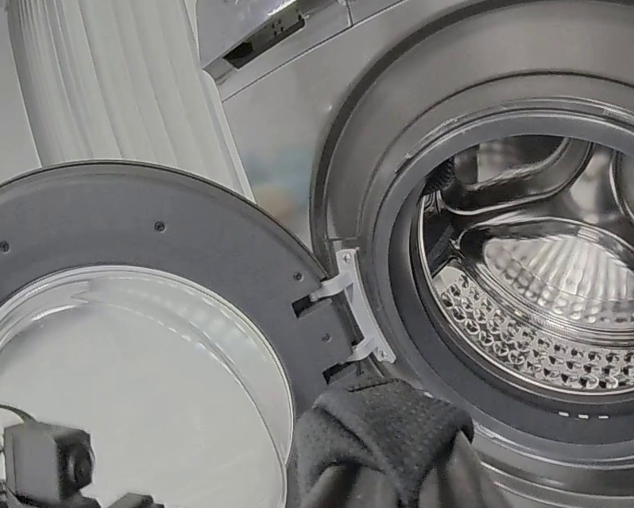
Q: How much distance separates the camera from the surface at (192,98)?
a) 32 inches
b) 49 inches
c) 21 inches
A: b
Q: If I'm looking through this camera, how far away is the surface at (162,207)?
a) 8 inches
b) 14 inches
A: b
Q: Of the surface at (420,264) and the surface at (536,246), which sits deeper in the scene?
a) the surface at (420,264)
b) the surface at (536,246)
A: b
